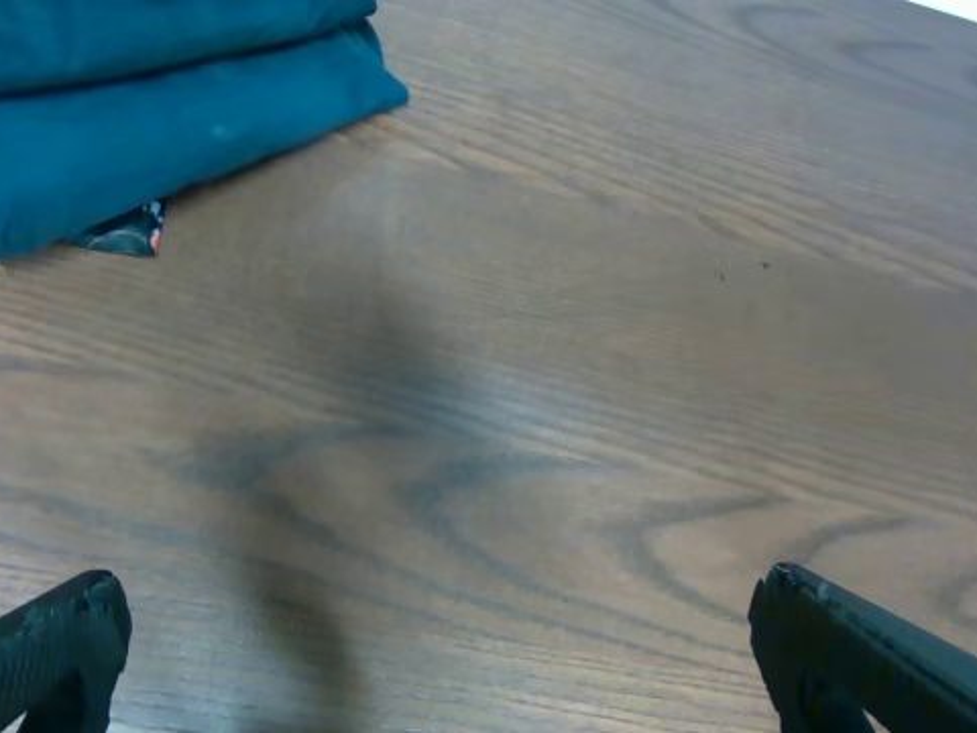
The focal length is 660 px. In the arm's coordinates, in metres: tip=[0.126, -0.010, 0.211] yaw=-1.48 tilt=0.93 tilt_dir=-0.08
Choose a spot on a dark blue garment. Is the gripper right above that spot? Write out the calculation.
Dark blue garment: pixel (27, 165)
Spot straight below the gripper: (327, 658)
Error right in the picture ≈ -0.147 m
Error up in the picture ≈ 0.185 m
Picture right, in the arm's axes = (cos(yaw), sin(yaw)) = (cos(-1.48), sin(-1.48)) = (0.091, -0.996)
Picture up, in the arm's axes = (-sin(yaw), cos(yaw)) = (0.996, 0.091)
Move = error right × picture right + error up × picture up = -0.147 × (0.091, -0.996) + 0.185 × (0.996, 0.091) = (0.171, 0.163) m
Target = tip + move = (0.126, -0.010) + (0.171, 0.163) = (0.297, 0.153) m
Length of the move = √(0.171² + 0.163²) = 0.236 m
Lined up (within 0.02 m)? 0.236 ≥ 0.02, so no
